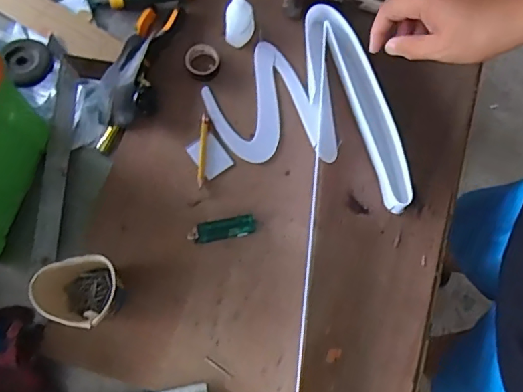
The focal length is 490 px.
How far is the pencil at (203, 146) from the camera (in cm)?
62.1
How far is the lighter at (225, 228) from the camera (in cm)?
59.3
